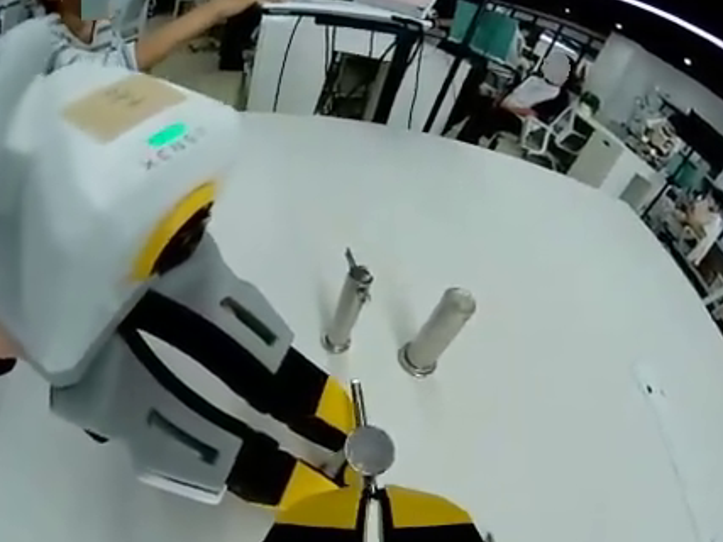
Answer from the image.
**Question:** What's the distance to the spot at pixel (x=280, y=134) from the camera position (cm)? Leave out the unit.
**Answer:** 41.7

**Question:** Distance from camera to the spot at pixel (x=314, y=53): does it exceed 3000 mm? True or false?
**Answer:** false

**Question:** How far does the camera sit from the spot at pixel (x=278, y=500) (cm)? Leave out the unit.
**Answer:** 10.5

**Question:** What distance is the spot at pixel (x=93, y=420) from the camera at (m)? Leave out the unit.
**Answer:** 0.074

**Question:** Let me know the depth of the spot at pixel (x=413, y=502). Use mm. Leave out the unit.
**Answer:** 90

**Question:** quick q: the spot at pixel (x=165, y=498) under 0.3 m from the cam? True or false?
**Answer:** true

